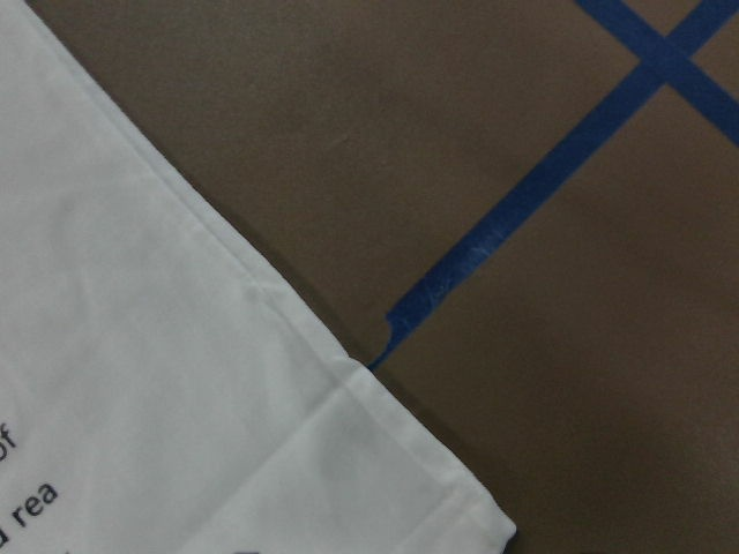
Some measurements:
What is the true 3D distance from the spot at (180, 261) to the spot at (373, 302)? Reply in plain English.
6.7cm or so.
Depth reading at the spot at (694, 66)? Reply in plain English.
Around 16.6cm.
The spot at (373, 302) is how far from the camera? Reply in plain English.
Approximately 17.3cm.
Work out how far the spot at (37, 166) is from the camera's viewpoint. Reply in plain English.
Its depth is about 19.2cm.
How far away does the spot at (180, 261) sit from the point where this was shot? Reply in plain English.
Estimated at 18.1cm.
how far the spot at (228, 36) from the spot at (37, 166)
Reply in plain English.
It comes to 8.3cm.
